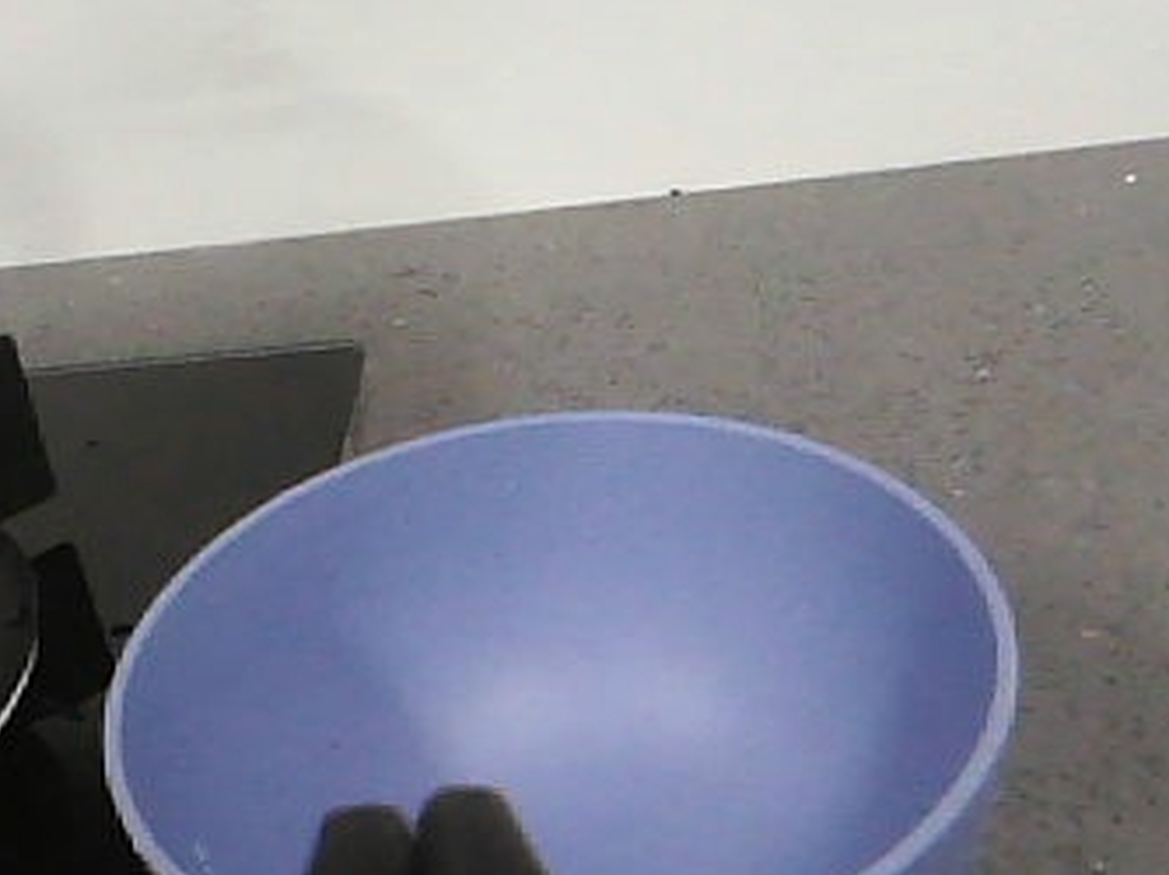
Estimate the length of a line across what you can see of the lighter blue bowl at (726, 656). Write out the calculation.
True span ≈ 14.7 cm
Opposite edges: (140, 626), (980, 814)
Span in the image = √((980 - 140)² + (814 - 626)²) = 861 px
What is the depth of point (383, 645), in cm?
34.6
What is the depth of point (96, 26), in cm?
60.5
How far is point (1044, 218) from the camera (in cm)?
55.8
